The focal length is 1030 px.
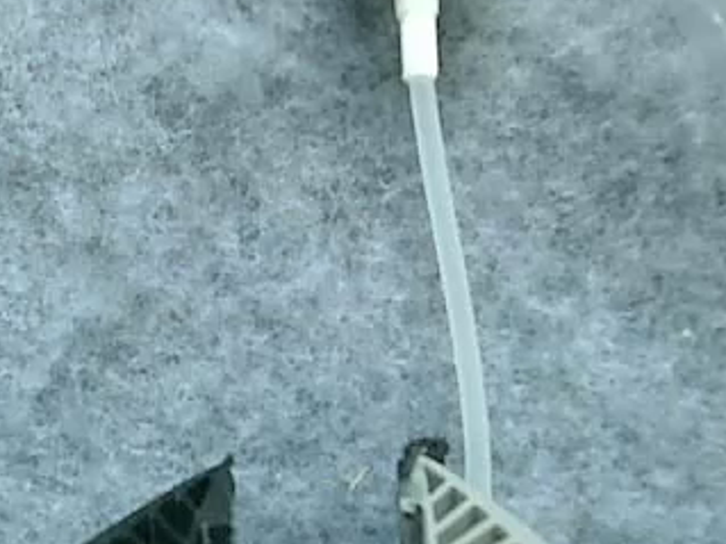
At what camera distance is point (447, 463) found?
0.129 m

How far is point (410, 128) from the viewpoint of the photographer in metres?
0.134

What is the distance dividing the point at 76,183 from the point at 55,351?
2.3 centimetres

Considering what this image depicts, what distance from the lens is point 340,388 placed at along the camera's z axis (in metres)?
0.131

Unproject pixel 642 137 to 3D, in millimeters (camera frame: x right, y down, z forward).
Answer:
(34, -16, 133)

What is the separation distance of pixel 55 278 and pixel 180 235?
0.70 inches

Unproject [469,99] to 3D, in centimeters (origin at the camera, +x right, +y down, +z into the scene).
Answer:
(1.3, -2.2, 13.5)

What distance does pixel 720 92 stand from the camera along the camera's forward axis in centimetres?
13.4

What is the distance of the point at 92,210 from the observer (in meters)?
0.134

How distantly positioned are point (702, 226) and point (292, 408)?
55 mm

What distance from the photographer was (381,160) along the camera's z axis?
13.4 cm

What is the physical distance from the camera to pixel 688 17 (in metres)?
0.135

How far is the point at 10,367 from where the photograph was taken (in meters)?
0.132

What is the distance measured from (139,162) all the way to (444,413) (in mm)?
51

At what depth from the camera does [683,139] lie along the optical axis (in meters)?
0.133

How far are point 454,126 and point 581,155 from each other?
0.64 inches

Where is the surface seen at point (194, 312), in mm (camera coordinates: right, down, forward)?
(-22, 5, 132)
